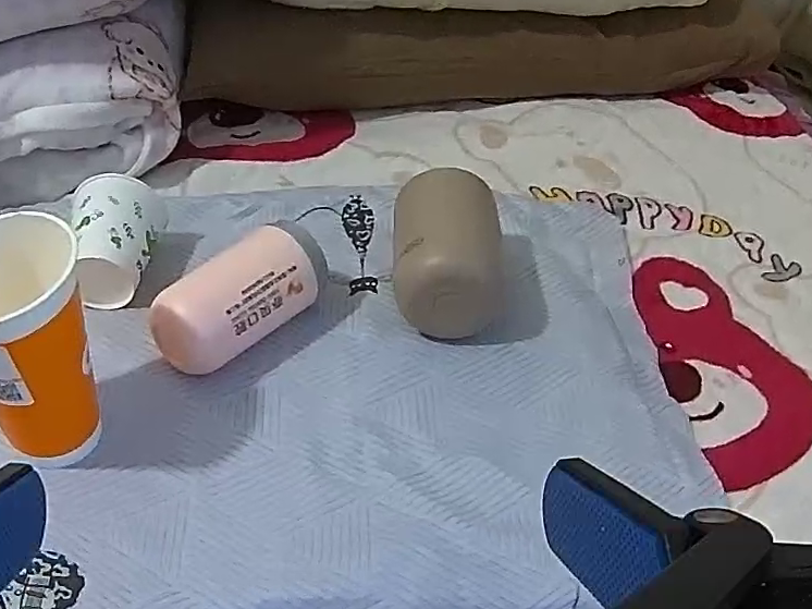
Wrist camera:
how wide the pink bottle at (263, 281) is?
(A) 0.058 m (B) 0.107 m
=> (A)
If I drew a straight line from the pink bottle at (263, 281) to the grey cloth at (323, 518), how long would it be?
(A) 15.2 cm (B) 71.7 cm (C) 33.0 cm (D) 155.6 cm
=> (A)
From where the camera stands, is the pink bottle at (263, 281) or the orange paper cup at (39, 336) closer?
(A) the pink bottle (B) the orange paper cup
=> (B)
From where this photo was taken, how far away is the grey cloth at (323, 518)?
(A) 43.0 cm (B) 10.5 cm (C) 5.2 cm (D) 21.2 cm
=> (A)
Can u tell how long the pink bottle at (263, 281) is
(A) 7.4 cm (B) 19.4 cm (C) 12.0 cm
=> (C)
